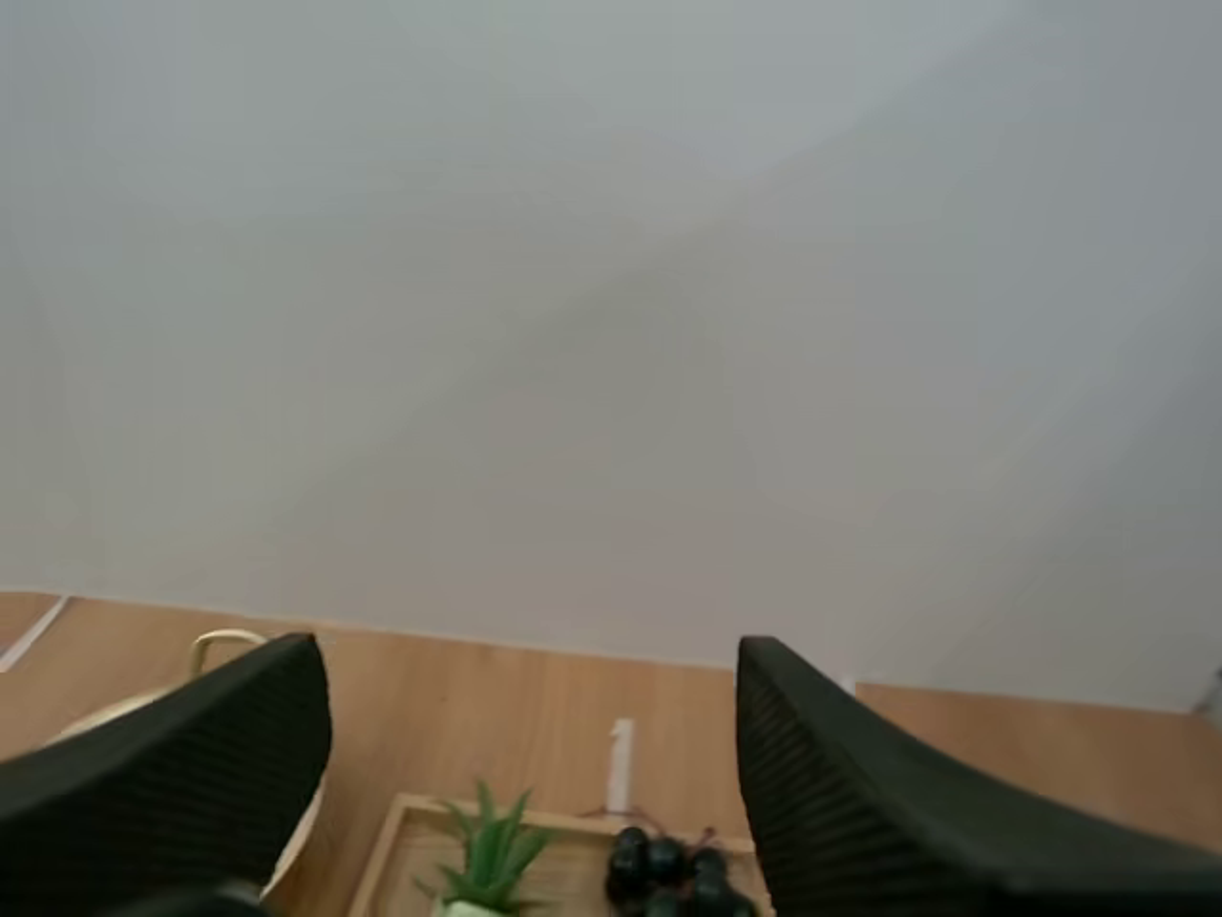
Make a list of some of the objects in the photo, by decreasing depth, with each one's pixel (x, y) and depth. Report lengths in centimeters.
1. wooden tray: [413, 841]; 42.6 cm
2. green potted plant: [499, 851]; 36.8 cm

